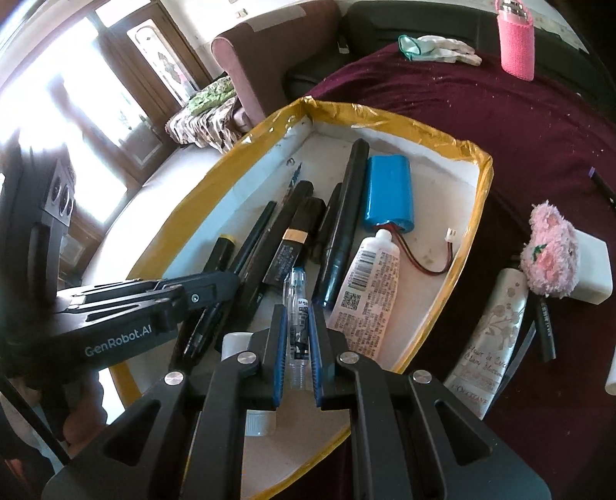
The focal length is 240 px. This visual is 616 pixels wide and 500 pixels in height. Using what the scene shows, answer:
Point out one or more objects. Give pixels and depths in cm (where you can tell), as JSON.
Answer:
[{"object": "clear pen", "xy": [298, 304]}, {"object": "tray", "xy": [483, 181], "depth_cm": 11.0}]

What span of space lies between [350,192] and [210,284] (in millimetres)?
114

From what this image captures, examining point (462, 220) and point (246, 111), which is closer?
point (462, 220)

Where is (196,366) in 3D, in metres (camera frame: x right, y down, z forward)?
(-0.073, 0.084, 0.149)

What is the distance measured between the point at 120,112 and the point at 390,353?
124.92 inches

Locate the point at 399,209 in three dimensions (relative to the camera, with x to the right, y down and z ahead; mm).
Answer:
(67, -28, 143)

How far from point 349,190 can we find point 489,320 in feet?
0.42

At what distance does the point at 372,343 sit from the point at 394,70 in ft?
1.31

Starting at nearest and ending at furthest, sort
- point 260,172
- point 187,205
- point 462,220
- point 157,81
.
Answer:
point 462,220 → point 187,205 → point 260,172 → point 157,81

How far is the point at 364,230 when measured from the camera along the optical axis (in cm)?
15.4

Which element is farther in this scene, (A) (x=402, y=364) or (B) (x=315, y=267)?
(B) (x=315, y=267)

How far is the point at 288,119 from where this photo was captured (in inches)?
7.98

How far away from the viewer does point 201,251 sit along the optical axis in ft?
0.67

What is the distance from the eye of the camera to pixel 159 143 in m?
2.36

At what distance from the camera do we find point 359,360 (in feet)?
0.25

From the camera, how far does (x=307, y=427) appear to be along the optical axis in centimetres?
11.0

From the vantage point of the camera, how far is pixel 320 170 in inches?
8.02

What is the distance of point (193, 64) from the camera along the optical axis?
6.765ft
